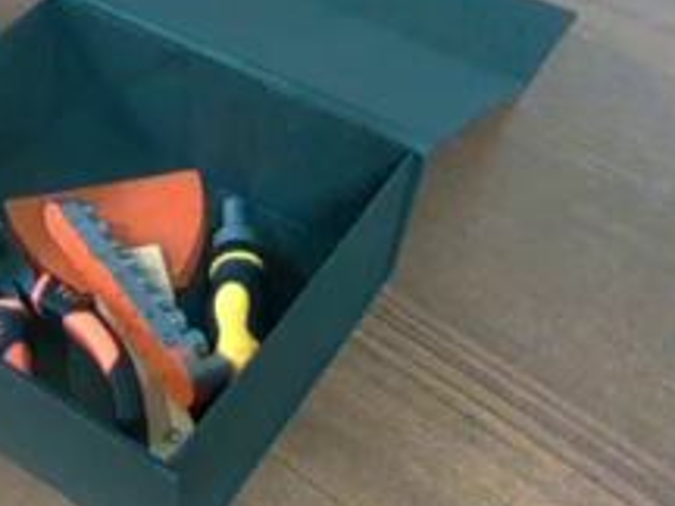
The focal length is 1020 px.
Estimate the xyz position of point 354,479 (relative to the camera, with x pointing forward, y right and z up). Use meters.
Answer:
(0.423, 0.005, -0.092)

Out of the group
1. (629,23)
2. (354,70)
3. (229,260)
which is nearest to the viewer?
(229,260)

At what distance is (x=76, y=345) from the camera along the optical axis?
0.426m

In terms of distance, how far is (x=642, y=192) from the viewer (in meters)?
0.553

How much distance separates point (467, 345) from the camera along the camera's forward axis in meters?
0.475

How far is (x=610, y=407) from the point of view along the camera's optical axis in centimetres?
46.5

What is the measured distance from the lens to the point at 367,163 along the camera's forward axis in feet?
1.484

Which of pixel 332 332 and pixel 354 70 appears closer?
pixel 332 332

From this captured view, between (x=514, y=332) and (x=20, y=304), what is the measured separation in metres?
0.223

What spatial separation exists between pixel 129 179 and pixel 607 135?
259mm

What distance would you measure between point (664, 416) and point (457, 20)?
27.5 centimetres

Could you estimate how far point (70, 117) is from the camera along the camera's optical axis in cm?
52.2

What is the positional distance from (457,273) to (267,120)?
118 millimetres

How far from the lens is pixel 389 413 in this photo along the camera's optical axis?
445 mm

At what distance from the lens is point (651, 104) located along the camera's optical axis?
0.600 m

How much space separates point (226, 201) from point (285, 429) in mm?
119

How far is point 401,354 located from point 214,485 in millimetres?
124

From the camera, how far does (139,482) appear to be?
35.3 centimetres

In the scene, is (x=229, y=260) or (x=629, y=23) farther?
(x=629, y=23)

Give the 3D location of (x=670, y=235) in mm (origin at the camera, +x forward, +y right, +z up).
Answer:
(535, 159, 9)

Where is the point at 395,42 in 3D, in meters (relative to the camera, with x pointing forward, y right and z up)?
(0.595, 0.030, 0.121)

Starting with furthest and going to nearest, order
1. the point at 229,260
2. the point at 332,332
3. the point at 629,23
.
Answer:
the point at 629,23, the point at 229,260, the point at 332,332
